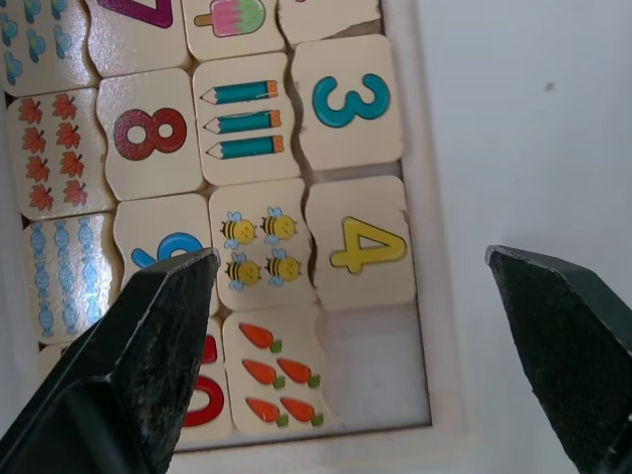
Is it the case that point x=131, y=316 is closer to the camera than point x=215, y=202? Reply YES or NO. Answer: YES.
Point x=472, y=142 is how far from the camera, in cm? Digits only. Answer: 11
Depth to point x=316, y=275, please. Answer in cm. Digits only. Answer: 11
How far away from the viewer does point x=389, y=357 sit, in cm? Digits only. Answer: 11
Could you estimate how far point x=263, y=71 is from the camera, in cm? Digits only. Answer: 11
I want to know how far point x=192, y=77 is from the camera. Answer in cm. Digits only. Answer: 11
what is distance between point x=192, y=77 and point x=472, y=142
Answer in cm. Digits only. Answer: 8
